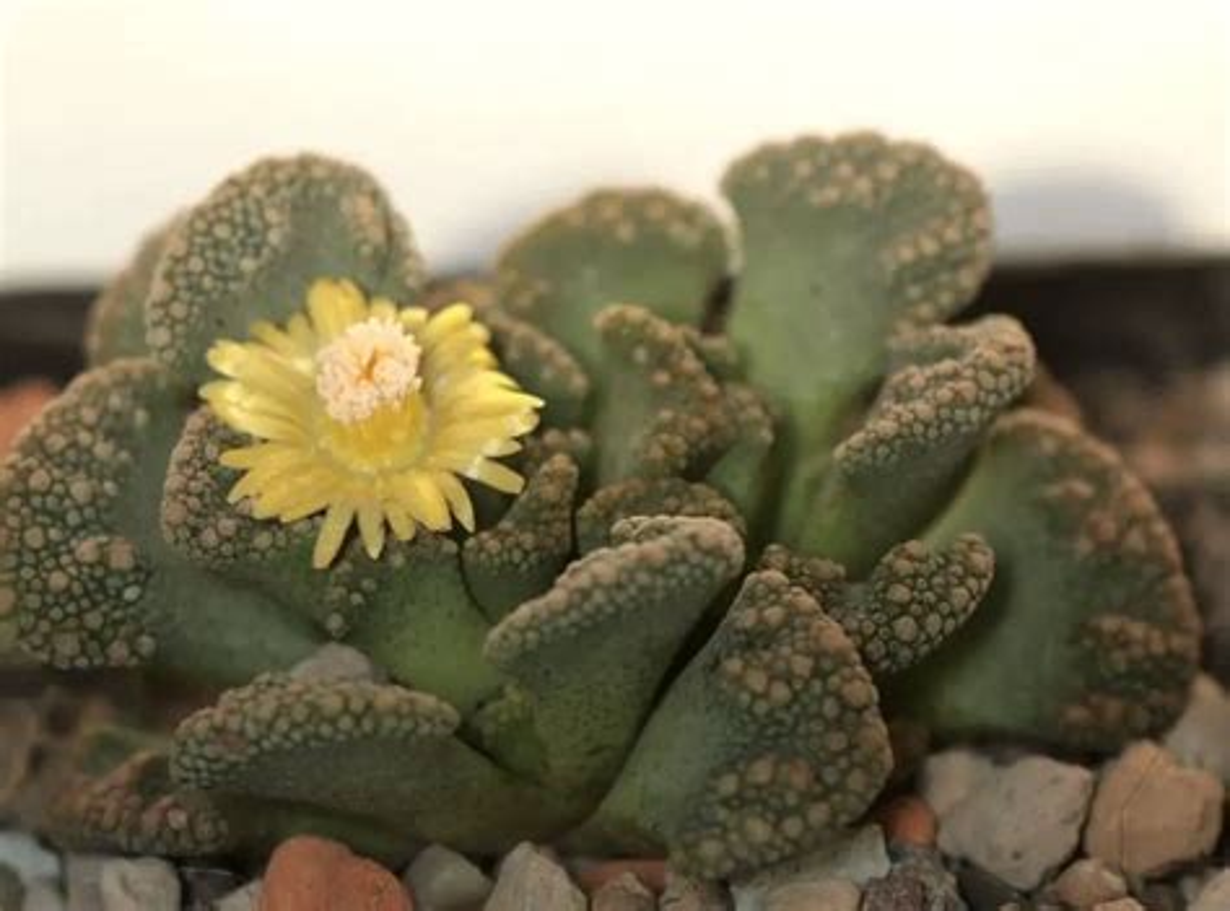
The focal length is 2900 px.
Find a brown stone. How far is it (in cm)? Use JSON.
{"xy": [1153, 813], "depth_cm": 16.3}
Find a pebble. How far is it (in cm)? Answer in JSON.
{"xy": [1021, 818], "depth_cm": 16.2}
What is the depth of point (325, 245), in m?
0.168
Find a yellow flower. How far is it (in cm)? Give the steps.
Pixel: (367, 416)
Opposite edges: (211, 406), (533, 426)
Span in the image = √((533 - 211)² + (426 - 406)²) = 323 px
True span ≈ 1.8 cm
Distance from the camera = focal length · true span / span in the image = 2900 · 1.8 / 323 = 16.2 cm
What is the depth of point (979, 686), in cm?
16.8
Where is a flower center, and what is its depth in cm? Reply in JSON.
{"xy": [367, 369], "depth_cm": 15.8}
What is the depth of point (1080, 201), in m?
0.204
